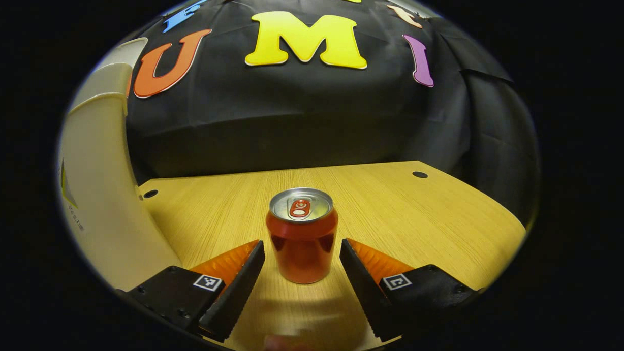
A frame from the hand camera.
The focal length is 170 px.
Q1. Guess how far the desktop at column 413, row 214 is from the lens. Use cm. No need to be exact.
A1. 28 centimetres

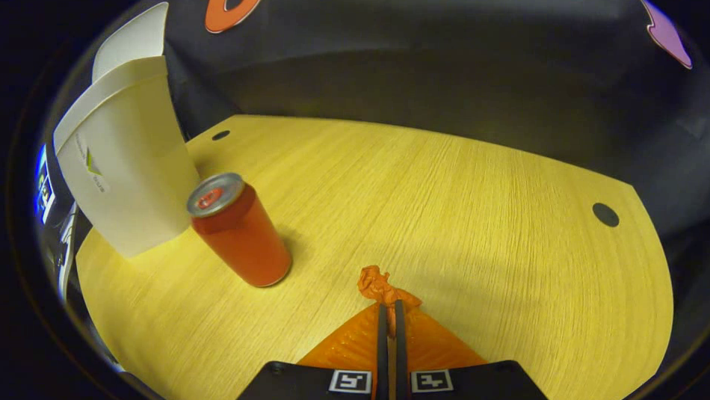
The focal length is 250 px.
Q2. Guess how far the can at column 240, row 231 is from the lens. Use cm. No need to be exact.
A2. 17 centimetres

